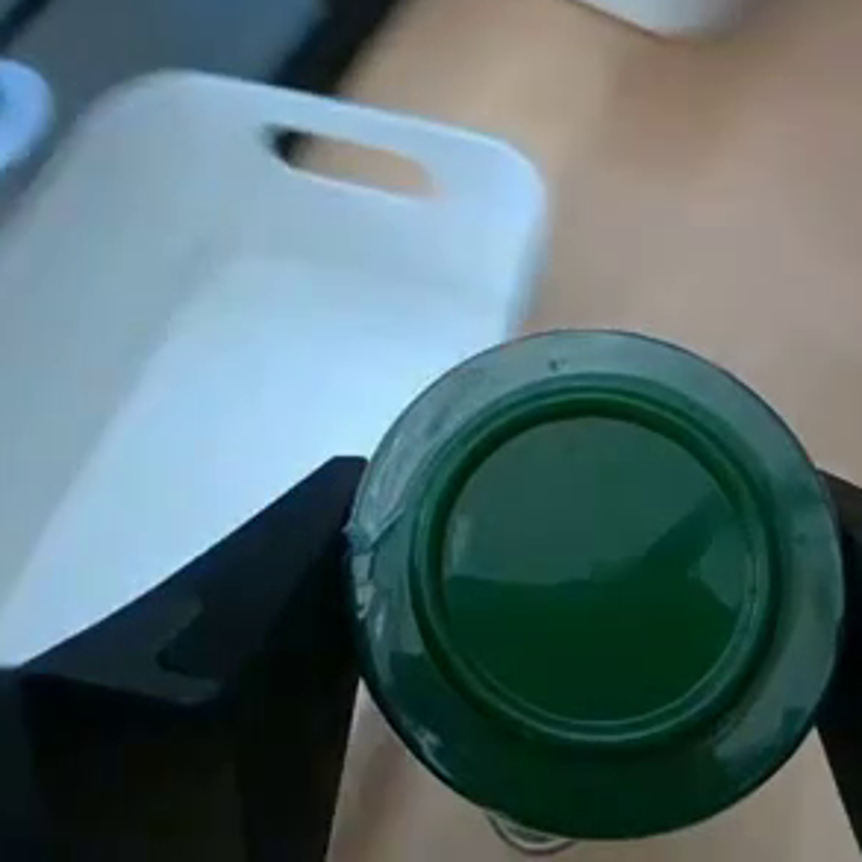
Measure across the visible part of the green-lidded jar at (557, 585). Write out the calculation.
Physical size ≈ 4.2 cm
Edges: (354, 585), (842, 585)
Apparent size = 842 - 354 = 488 px
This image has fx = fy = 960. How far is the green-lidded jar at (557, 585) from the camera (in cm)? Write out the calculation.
Depth = focal length * physical size / apparent size = 960 * 4.2 / 488 = 8.3 cm
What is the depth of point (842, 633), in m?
0.084
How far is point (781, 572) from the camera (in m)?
0.081
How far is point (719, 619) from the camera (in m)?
0.081
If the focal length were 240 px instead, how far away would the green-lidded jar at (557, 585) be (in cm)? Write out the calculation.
Depth = focal length * physical size / apparent size = 240 * 4.2 / 488 = 2.1 cm
